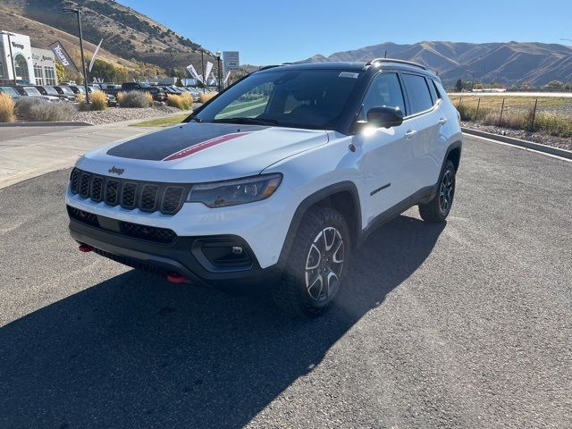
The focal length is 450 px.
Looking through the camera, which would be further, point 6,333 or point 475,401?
point 6,333

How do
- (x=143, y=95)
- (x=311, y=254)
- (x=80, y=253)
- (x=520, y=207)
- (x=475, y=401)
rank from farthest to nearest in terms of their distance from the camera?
(x=143, y=95) → (x=520, y=207) → (x=80, y=253) → (x=311, y=254) → (x=475, y=401)

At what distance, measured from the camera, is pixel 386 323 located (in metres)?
3.29

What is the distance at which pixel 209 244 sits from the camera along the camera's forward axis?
2.62 metres

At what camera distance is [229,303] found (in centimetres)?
358

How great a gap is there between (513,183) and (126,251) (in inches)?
293

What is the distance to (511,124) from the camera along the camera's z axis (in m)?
18.2

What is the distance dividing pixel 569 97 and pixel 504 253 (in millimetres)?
48366

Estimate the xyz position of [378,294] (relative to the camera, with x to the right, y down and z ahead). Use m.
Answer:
(0.77, 0.67, 3.75)

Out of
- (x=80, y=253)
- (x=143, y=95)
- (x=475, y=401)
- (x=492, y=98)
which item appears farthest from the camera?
(x=492, y=98)

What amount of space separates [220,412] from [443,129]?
3.99m

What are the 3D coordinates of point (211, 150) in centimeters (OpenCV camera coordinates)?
(-49, -42, 292)

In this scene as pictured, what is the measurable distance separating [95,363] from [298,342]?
1.30 meters

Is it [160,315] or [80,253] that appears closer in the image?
[160,315]

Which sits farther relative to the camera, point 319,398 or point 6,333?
point 6,333

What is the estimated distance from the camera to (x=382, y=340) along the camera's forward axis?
3068 mm

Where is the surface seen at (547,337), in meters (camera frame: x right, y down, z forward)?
(1.83, 0.86, 3.14)

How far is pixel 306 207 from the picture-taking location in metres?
2.88

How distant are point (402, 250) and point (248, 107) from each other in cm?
216

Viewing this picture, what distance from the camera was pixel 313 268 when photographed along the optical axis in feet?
10.3

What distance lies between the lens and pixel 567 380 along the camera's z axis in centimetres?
268

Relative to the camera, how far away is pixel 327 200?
3.25m

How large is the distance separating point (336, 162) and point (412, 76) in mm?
2177
